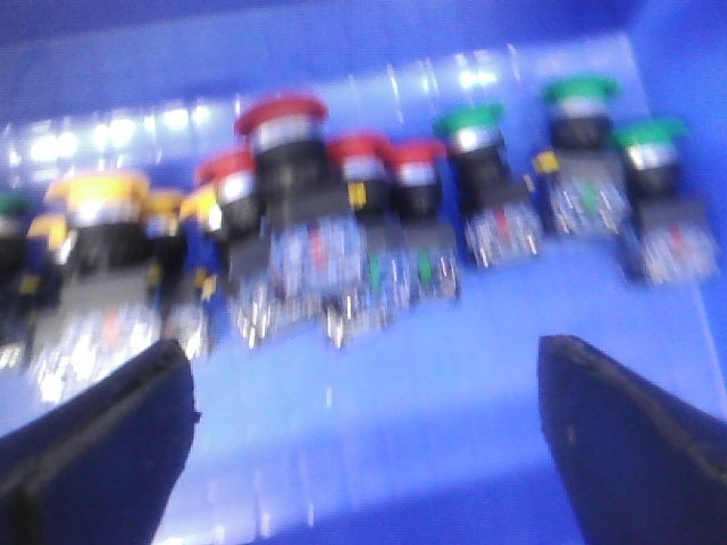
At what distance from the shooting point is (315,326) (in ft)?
0.91

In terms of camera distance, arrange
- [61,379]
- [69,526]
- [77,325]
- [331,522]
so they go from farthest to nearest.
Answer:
[331,522] > [61,379] > [77,325] > [69,526]

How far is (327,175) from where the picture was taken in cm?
21.1

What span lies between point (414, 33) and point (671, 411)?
0.27m

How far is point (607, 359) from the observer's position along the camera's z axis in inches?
3.51

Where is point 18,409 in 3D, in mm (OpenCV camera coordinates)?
(-161, 75, 261)

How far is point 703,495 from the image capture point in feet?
0.21

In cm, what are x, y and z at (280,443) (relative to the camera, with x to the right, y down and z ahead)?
(-4.1, 9.5, 27.2)

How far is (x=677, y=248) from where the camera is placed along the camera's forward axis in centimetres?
26.5

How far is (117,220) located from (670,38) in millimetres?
271

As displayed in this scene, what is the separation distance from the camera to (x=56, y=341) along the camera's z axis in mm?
238

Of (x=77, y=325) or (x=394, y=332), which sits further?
(x=394, y=332)

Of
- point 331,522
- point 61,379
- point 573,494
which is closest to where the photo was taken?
point 573,494

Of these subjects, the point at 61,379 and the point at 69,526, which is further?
the point at 61,379

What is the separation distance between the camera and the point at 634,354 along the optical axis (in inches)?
11.19

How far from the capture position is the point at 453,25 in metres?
0.30

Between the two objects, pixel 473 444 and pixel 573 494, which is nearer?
pixel 573 494

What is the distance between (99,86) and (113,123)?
20mm

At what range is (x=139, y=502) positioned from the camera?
84 mm

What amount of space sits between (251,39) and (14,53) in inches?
4.60

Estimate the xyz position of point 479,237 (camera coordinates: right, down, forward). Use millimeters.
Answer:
(54, -4, 262)

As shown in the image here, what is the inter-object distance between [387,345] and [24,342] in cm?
16.2
